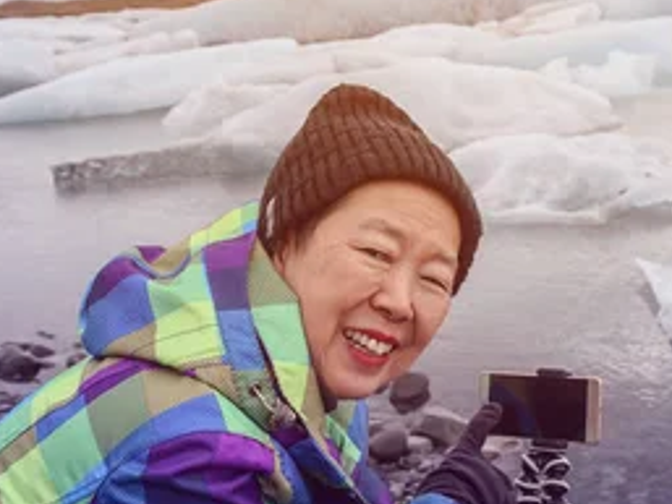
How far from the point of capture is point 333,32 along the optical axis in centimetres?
933

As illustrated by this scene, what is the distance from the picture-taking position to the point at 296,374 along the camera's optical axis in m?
1.01

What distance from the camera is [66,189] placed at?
535cm

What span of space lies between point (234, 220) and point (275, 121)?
4.48m

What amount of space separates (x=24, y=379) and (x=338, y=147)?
2305mm

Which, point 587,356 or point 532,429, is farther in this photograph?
point 587,356

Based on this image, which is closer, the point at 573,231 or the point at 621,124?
the point at 573,231

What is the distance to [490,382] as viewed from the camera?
142 cm

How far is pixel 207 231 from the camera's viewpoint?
44.4 inches

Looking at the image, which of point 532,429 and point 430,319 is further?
point 532,429

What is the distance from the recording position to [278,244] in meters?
1.12

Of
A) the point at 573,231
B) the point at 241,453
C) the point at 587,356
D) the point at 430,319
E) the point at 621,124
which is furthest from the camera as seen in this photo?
the point at 621,124

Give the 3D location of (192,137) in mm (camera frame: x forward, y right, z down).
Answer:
(6372, -839, -676)

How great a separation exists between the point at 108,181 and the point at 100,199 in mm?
353

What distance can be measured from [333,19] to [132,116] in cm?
237

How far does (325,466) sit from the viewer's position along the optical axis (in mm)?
1044

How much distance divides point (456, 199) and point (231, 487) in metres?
0.38

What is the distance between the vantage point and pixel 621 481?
231cm

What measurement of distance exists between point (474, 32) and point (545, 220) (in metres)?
4.33

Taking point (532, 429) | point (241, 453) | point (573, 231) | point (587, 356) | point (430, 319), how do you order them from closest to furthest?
point (241, 453)
point (430, 319)
point (532, 429)
point (587, 356)
point (573, 231)

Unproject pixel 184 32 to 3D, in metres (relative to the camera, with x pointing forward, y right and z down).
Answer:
(9.74, -1.36, -1.97)

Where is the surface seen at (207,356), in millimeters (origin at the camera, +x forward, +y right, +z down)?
(973, -113, 92)

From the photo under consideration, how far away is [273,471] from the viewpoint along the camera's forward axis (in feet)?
3.16
